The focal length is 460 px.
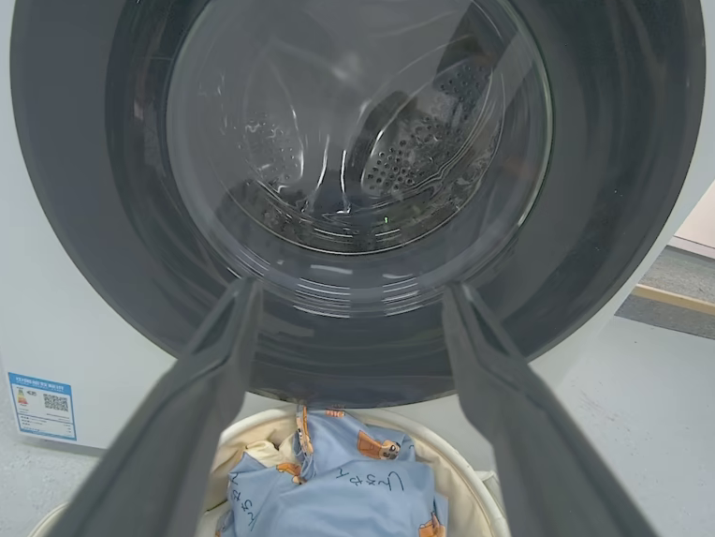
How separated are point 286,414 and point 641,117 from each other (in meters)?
0.428

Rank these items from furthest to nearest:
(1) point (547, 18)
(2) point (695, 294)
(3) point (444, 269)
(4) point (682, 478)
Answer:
(2) point (695, 294) → (4) point (682, 478) → (3) point (444, 269) → (1) point (547, 18)

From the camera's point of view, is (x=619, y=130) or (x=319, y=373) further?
(x=319, y=373)

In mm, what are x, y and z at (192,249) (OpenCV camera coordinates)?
(-145, -16, 410)

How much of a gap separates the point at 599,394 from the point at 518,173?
0.819 meters

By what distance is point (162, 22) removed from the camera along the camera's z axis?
1.031 feet

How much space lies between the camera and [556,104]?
350 millimetres

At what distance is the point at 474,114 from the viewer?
1.240 ft

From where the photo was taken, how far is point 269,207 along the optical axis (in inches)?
17.07

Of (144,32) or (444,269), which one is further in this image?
(444,269)

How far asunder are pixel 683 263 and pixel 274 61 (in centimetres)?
157.9

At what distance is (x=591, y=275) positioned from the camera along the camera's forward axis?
39.5cm

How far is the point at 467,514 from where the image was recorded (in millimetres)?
498

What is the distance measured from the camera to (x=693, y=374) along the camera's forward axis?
118.1 centimetres

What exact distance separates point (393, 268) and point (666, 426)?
88.6 cm

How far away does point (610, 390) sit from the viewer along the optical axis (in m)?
1.040

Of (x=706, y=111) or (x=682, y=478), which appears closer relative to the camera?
(x=706, y=111)

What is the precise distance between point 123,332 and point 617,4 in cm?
51.5

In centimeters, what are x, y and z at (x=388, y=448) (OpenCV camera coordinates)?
(3.4, 18.9, 49.7)

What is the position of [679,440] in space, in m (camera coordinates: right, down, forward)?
(0.681, 0.365, 0.964)

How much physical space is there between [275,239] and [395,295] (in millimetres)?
131

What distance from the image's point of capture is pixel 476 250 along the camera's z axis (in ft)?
1.448

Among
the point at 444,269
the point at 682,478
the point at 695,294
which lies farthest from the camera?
the point at 695,294
